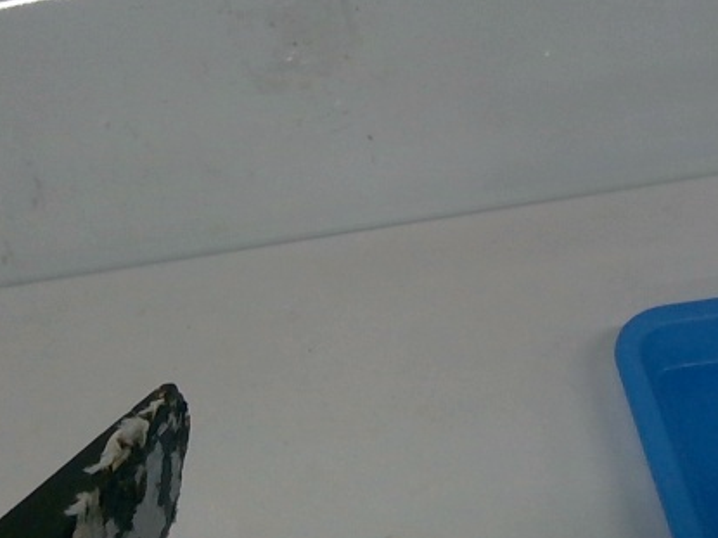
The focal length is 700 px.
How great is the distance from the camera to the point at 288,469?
41.1 centimetres

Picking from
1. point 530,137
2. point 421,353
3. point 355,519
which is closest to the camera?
point 355,519

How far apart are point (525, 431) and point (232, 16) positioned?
0.345 metres

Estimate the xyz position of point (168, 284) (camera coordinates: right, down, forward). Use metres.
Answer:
(-0.145, 0.012, 0.554)

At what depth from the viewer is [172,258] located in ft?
1.928

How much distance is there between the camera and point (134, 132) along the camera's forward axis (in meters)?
0.542

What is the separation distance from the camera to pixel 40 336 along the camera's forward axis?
1.770ft

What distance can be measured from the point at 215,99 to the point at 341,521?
1.036ft

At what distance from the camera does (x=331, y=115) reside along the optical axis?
52.8 centimetres

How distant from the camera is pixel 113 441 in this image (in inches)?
3.40

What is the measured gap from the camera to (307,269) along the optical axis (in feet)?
1.745

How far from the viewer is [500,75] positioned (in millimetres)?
506

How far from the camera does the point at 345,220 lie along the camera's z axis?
1.852 ft

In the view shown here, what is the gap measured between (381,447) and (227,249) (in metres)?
0.242

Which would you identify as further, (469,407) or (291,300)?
(291,300)

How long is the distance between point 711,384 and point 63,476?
0.378m

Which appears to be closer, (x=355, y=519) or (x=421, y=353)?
(x=355, y=519)

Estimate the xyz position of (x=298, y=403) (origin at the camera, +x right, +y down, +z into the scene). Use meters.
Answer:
(-0.037, 0.084, 0.443)

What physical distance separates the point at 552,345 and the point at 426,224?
155 millimetres

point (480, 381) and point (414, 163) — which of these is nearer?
point (480, 381)

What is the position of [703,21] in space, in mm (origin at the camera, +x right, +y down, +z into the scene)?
(247, -178, 479)

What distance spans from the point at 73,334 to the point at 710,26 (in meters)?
0.515

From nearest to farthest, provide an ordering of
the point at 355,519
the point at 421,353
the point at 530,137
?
the point at 355,519
the point at 421,353
the point at 530,137
